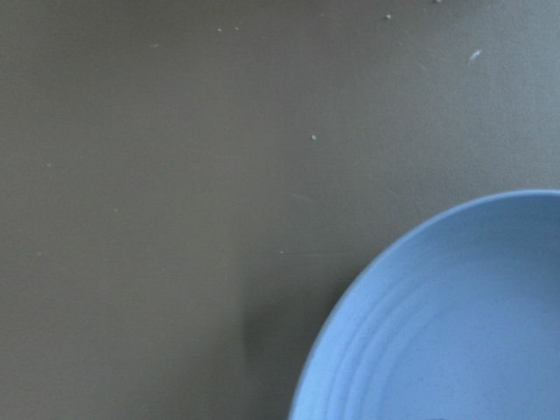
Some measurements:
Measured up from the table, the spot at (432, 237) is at 0.02 m.
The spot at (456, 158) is 0.00 m above the table.
